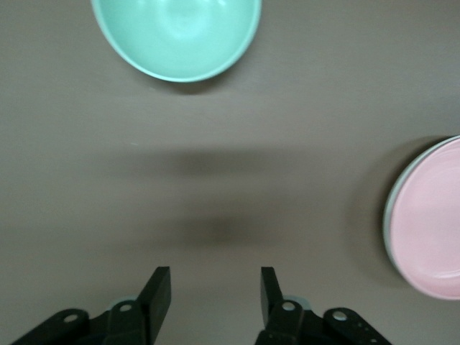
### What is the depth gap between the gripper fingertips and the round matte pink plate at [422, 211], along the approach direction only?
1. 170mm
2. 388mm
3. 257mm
1

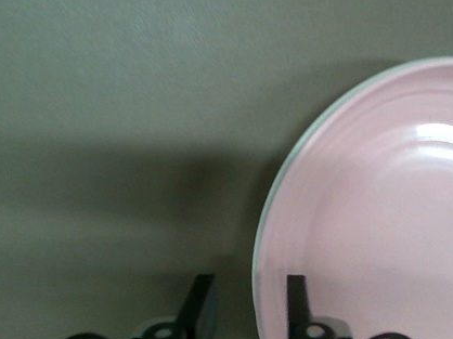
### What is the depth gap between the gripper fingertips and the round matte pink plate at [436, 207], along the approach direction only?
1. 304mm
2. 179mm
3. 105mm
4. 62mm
4

